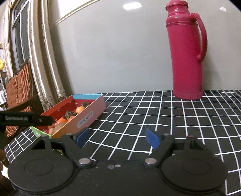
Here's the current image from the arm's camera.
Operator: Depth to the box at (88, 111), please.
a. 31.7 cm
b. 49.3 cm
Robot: a. 31.7 cm
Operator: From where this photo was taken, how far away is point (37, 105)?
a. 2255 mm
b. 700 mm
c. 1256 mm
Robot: b. 700 mm
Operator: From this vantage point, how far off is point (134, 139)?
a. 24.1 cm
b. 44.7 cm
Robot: a. 24.1 cm
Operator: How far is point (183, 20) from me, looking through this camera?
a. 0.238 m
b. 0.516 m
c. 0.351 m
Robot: a. 0.238 m
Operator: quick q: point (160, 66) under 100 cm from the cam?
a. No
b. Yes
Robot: b. Yes
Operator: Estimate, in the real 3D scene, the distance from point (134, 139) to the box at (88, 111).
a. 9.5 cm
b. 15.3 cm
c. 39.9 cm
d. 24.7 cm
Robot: b. 15.3 cm
